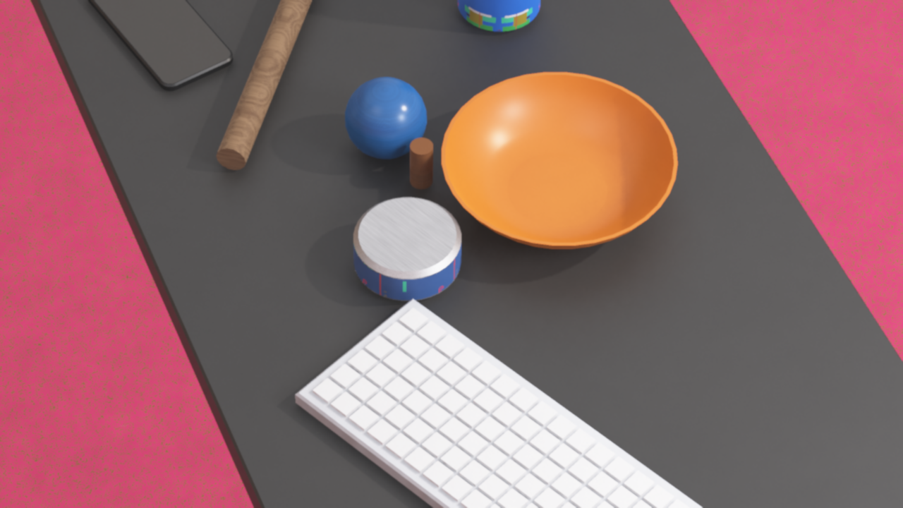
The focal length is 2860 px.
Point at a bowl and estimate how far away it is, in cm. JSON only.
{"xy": [559, 159], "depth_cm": 233.7}
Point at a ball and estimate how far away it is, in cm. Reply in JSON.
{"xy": [385, 117], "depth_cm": 229.1}
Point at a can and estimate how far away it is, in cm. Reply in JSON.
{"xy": [407, 249], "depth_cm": 223.1}
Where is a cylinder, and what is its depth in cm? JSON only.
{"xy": [421, 163], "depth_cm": 229.6}
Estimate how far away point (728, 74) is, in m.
3.638
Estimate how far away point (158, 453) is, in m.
3.236
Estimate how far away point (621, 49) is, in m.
2.427
